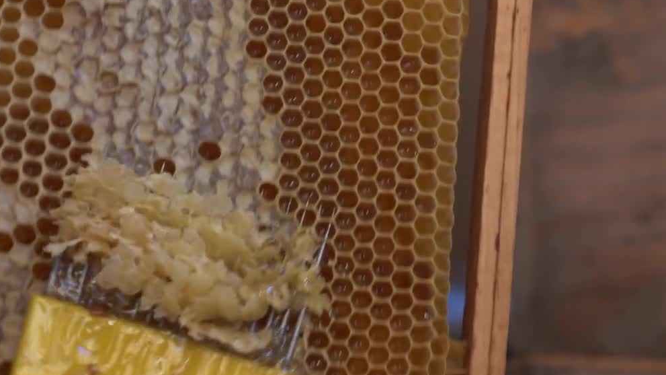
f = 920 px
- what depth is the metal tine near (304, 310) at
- 0.223 meters
